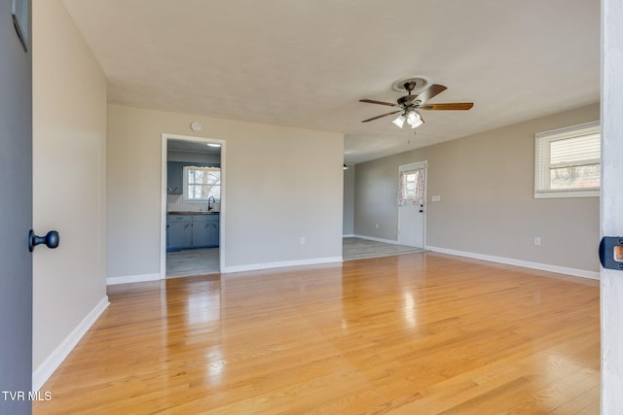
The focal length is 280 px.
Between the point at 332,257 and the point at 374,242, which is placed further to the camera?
the point at 374,242

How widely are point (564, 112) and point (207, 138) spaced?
5258mm

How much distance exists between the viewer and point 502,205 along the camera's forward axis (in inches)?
193

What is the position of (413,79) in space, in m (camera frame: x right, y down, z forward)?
(1.07, -1.35, 2.93)

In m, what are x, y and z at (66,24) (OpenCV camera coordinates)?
(-1.71, -1.28, 1.94)

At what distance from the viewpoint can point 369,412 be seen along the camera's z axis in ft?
4.50

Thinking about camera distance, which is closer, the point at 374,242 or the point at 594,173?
the point at 594,173

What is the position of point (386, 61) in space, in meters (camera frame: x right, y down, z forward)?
(0.71, -1.37, 2.61)

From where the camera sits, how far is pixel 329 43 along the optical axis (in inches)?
92.0

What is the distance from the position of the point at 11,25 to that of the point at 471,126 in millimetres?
5540

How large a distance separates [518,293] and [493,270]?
4.01ft

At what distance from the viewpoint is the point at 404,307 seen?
9.10 ft

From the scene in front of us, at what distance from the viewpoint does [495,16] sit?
2.00 m

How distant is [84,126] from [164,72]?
1.01 meters

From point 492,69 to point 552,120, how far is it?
7.66 feet

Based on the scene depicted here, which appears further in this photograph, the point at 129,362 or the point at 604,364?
the point at 129,362

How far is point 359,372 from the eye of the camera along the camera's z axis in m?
1.69

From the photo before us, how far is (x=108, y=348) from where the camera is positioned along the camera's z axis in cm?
196

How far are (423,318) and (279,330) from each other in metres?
1.29

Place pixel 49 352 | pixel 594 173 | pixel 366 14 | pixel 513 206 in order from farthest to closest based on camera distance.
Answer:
pixel 513 206 > pixel 594 173 > pixel 366 14 > pixel 49 352

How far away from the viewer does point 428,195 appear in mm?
6359

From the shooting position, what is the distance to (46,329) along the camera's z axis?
5.39ft

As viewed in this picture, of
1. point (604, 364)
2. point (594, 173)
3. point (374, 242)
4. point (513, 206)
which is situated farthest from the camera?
point (374, 242)
